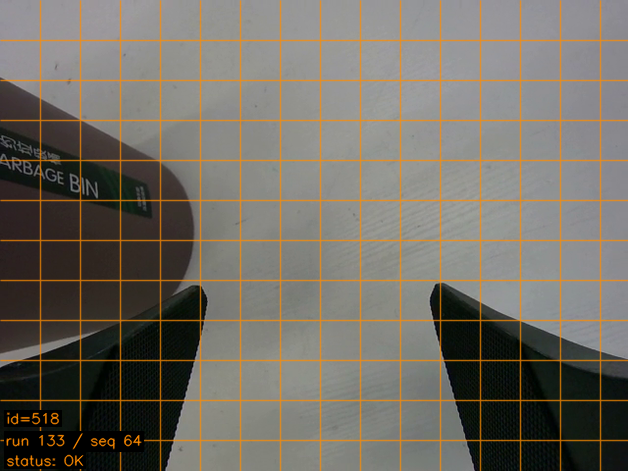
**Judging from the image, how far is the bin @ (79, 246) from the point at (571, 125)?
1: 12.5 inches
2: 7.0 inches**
1: 12.5 inches

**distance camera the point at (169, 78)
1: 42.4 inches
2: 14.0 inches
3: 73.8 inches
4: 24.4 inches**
2: 14.0 inches

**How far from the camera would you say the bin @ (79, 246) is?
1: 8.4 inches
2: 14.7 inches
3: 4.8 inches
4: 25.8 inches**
1: 8.4 inches

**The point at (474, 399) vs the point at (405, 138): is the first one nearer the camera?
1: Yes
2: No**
1: Yes

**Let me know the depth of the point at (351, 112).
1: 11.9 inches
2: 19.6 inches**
1: 11.9 inches

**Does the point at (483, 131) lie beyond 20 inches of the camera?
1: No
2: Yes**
1: No

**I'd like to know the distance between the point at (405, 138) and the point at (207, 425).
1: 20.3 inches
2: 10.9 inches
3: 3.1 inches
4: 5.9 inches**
2: 10.9 inches

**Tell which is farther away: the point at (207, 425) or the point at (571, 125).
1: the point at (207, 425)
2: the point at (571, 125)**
1: the point at (207, 425)

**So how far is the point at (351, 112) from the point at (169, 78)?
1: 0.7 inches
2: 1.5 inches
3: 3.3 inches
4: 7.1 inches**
4: 7.1 inches

